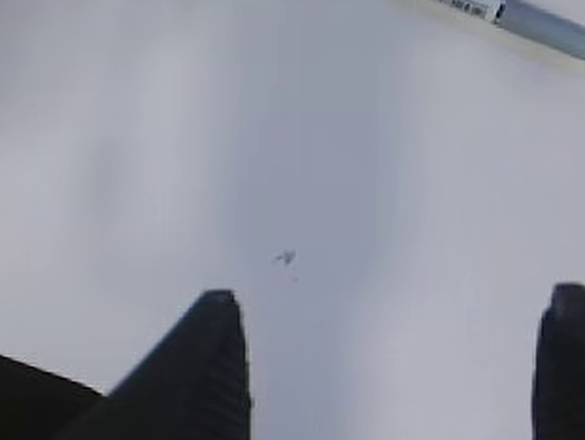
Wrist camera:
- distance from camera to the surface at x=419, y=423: 36.8 centimetres
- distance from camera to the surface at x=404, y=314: 36.5 centimetres
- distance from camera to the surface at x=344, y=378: 37.0 centimetres
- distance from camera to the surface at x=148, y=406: 9.1 centimetres
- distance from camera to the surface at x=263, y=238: 37.0 centimetres
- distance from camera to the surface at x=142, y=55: 37.0 centimetres
